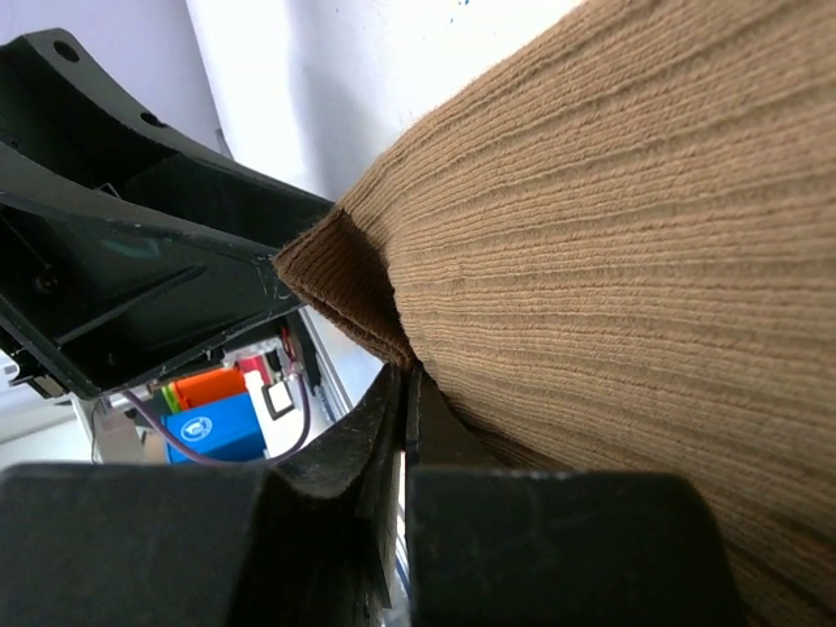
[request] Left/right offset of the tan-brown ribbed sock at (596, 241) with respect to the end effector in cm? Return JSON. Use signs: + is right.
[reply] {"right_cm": 2.7}
